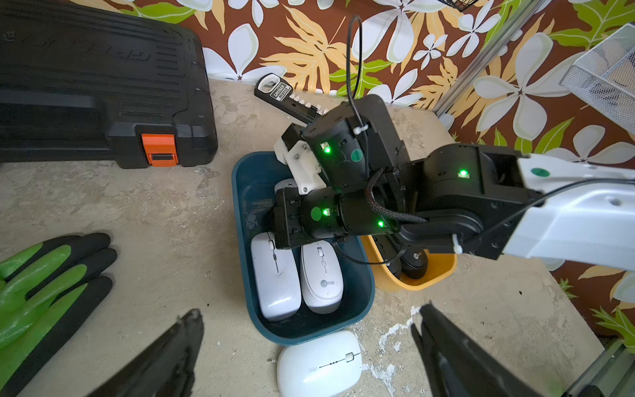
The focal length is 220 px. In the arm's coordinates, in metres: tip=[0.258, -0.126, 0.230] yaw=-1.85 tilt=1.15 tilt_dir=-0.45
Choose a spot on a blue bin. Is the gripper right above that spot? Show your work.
Blue bin: pixel (259, 170)
Spot straight below the gripper: (251, 355)
Offset right in the image ~ -0.031 m, after correcting for the viewing angle (in raw pixels, the point is right of the landing spot)
Offset up in the image ~ 0.223 m
Image right, in the arm's axes = (cos(yaw), sin(yaw)) = (cos(-1.85), sin(-1.85)) = (-0.276, -0.961)
Image up, in the arm's axes = (-sin(yaw), cos(yaw)) = (0.961, -0.276)
Move = offset right * image right + offset up * image up = -0.031 * (-0.276, -0.961) + 0.223 * (0.961, -0.276) = (0.223, -0.032) m
Goal = tip + move = (0.258, -0.126) + (0.223, -0.032) = (0.481, -0.158) m
Length of the move = sqrt(0.223**2 + (-0.032)**2) = 0.225 m
Lined up (within 0.02 m)? 0.225 >= 0.02, so no
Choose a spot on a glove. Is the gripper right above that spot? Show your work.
Glove: pixel (54, 288)
Spot straight below the gripper: (251, 355)
Offset right in the image ~ -0.199 m
Offset up in the image ~ 0.046 m
Image right, in the arm's axes = (cos(yaw), sin(yaw)) = (cos(-1.85), sin(-1.85)) = (-0.276, -0.961)
Image up, in the arm's axes = (-sin(yaw), cos(yaw)) = (0.961, -0.276)
Move = offset right * image right + offset up * image up = -0.199 * (-0.276, -0.961) + 0.046 * (0.961, -0.276) = (0.099, 0.179) m
Goal = tip + move = (0.258, -0.126) + (0.099, 0.179) = (0.357, 0.053) m
Length of the move = sqrt(0.099**2 + 0.179**2) = 0.205 m
Lined up (within 0.02 m)? 0.205 >= 0.02, so no
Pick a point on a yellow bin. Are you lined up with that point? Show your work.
Yellow bin: pixel (442, 262)
Spot straight below the gripper: (251, 355)
Offset right in the image ~ 0.300 m
Offset up in the image ~ 0.127 m
Image right, in the arm's axes = (cos(yaw), sin(yaw)) = (cos(-1.85), sin(-1.85)) = (-0.276, -0.961)
Image up, in the arm's axes = (-sin(yaw), cos(yaw)) = (0.961, -0.276)
Move = offset right * image right + offset up * image up = 0.300 * (-0.276, -0.961) + 0.127 * (0.961, -0.276) = (0.039, -0.323) m
Goal = tip + move = (0.258, -0.126) + (0.039, -0.323) = (0.297, -0.449) m
Length of the move = sqrt(0.039**2 + (-0.323)**2) = 0.325 m
Lined up (within 0.02 m)? 0.325 >= 0.02, so no
